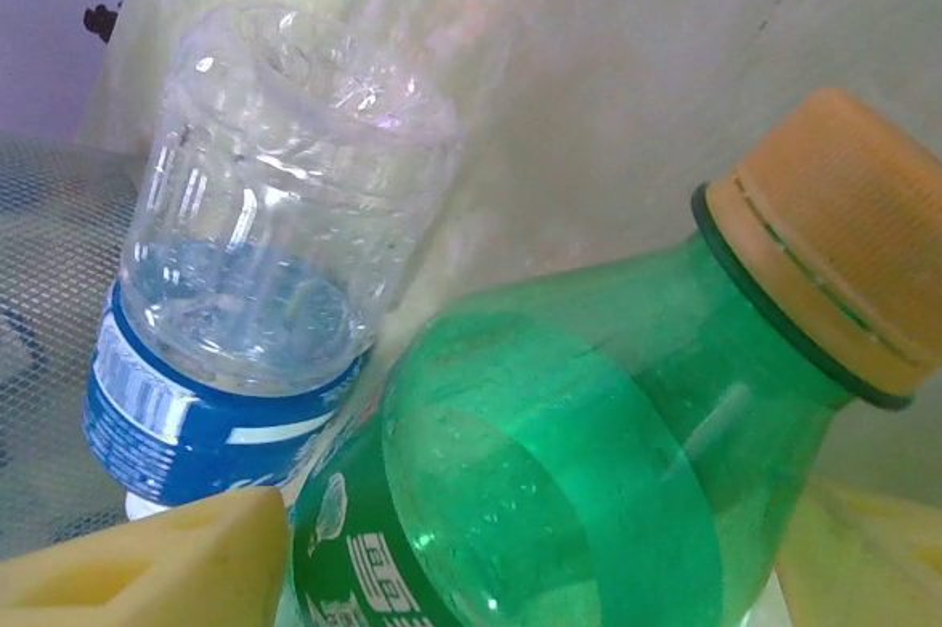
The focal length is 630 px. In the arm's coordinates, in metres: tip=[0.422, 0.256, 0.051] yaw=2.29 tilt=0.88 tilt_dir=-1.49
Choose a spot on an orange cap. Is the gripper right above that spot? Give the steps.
Orange cap: pixel (875, 244)
Going straight down, the gripper lands at: (529, 513)
Gap right in the picture: about 0.046 m
Gap up in the picture: about 0.036 m
Picture right, in the arm's axes = (cos(yaw), sin(yaw)) = (cos(2.29), sin(2.29)) = (-0.659, 0.752)
Picture up, in the arm's axes = (-sin(yaw), cos(yaw)) = (-0.752, -0.659)
Move = gap right * picture right + gap up * picture up = 0.046 * (-0.659, 0.752) + 0.036 * (-0.752, -0.659) = (-0.057, 0.011) m
Goal = tip + move = (0.422, 0.256) + (-0.057, 0.011) = (0.365, 0.267) m
Length of the move = sqrt((-0.057)^2 + 0.011^2) = 0.058 m
Lined up (within 0.02 m)? 0.058 >= 0.02, so no
